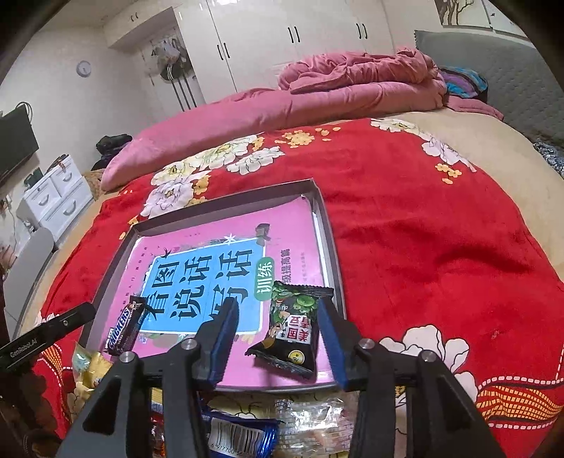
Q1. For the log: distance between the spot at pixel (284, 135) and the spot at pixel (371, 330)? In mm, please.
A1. Roughly 440 mm

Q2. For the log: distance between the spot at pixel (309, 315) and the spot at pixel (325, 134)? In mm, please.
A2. Roughly 388 mm

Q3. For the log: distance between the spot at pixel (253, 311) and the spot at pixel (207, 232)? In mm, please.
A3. Roughly 143 mm

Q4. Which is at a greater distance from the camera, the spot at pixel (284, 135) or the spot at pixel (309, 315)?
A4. The spot at pixel (284, 135)

